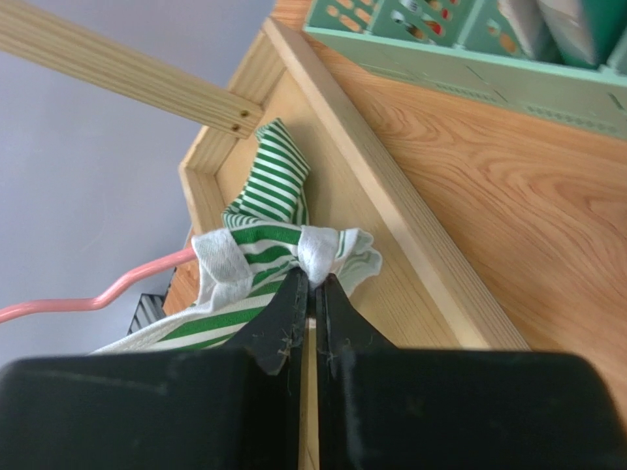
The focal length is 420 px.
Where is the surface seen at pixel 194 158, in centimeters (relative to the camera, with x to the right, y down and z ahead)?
(-16.0, -10.2, 56.5)

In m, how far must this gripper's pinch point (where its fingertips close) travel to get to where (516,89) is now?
0.18

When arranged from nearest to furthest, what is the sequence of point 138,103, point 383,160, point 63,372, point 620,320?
1. point 63,372
2. point 620,320
3. point 383,160
4. point 138,103

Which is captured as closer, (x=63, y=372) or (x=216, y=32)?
(x=63, y=372)

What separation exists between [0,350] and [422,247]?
0.69 m

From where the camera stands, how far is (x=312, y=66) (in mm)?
428

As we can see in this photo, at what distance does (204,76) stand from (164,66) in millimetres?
197

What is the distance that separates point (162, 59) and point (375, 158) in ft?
1.34

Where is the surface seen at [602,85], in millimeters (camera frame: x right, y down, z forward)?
(127, -65, 181)

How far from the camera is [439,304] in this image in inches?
10.15

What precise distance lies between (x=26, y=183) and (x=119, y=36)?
234mm

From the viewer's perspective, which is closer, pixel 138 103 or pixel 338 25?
pixel 338 25

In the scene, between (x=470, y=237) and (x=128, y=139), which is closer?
(x=470, y=237)

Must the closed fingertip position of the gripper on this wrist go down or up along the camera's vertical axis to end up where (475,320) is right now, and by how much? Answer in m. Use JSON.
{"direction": "down", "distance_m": 0.033}

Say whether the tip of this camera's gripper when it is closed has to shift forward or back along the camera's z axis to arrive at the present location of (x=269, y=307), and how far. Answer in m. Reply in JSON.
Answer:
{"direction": "back", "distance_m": 0.041}

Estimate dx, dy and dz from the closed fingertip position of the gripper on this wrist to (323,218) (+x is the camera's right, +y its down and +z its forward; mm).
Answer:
(10, -33, 270)

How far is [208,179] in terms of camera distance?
0.58 metres

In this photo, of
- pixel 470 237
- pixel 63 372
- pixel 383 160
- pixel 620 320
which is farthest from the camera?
pixel 383 160

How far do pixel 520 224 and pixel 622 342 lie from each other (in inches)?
3.52

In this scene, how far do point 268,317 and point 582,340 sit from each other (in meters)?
0.23

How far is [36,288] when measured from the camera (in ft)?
2.09

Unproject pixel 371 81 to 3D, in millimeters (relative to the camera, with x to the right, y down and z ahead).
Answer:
(56, -150, 408)

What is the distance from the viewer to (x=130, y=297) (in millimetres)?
731

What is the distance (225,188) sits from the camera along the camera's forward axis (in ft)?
1.88

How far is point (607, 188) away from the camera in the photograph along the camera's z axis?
246mm

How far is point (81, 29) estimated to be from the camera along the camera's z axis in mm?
393

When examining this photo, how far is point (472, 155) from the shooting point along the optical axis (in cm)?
31.5
